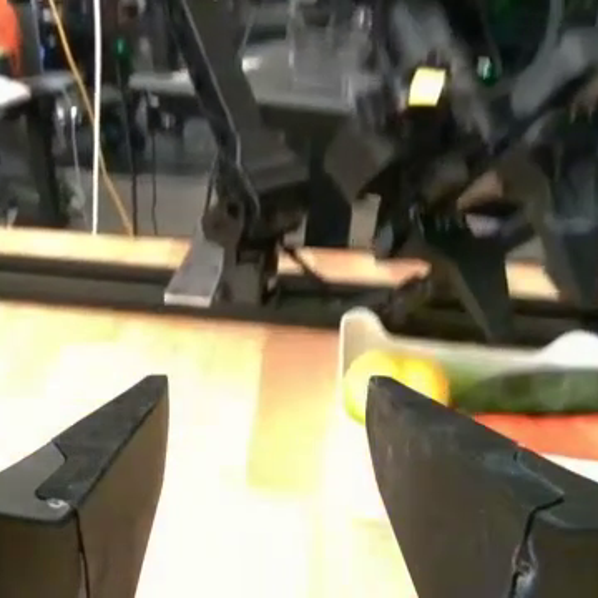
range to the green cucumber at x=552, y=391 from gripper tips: 291 mm.
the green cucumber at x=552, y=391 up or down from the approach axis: Down.
